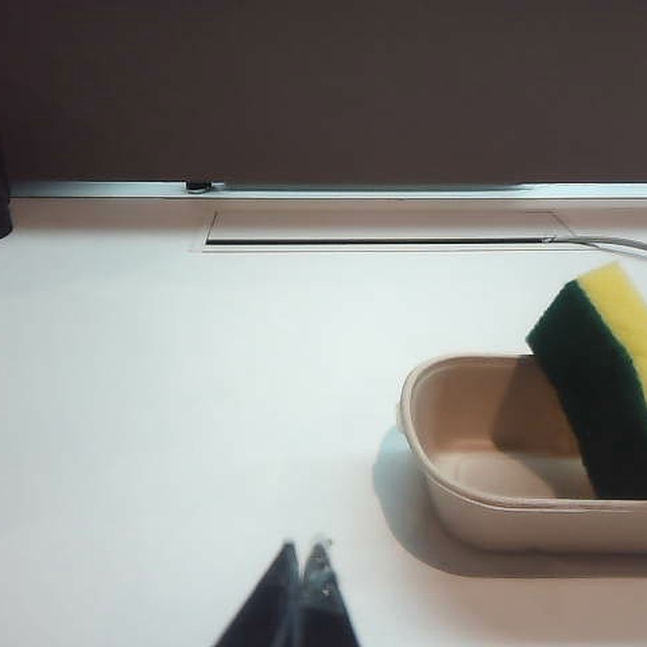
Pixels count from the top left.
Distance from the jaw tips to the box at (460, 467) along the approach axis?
18.8 cm
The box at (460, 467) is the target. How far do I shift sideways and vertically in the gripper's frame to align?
right by 5.9 cm, then down by 14.8 cm
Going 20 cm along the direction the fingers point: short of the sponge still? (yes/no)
no
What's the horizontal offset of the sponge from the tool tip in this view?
right by 11.7 cm
